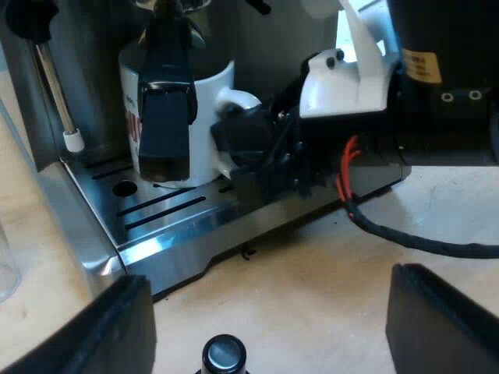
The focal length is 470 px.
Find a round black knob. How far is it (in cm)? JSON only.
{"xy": [224, 354], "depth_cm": 26.0}
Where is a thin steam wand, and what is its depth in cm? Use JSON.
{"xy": [53, 86], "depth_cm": 32.5}
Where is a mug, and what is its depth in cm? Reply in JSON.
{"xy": [209, 117], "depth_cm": 33.7}
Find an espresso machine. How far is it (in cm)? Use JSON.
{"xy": [90, 70], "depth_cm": 34.3}
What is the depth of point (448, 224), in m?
0.451
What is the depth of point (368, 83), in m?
0.246
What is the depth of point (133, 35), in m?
0.344
